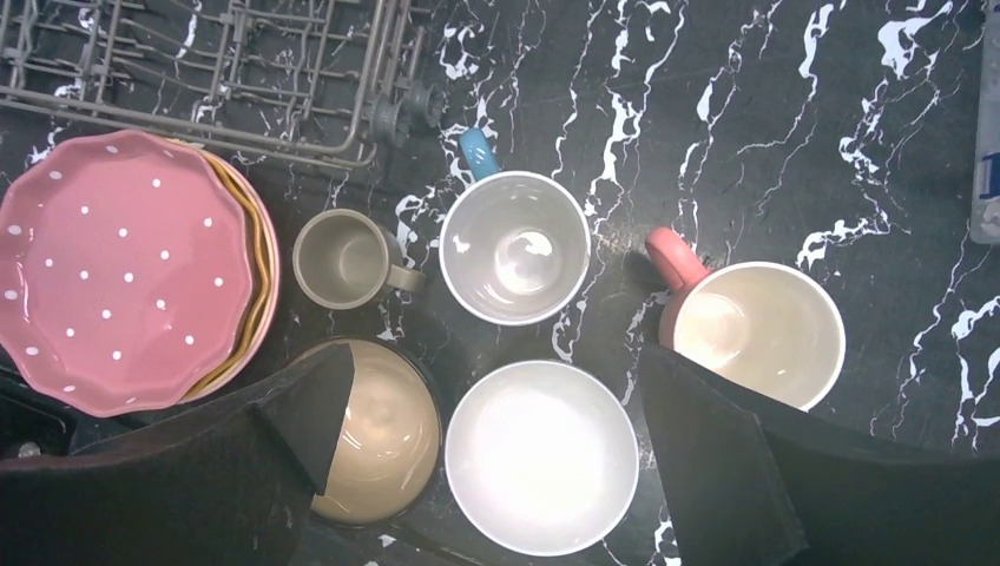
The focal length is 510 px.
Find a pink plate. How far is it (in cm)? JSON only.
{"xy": [126, 276], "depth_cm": 36.2}
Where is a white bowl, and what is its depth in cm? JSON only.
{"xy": [539, 441], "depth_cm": 30.8}
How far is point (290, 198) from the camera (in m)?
0.400
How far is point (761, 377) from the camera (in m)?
0.317
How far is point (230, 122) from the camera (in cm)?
40.7
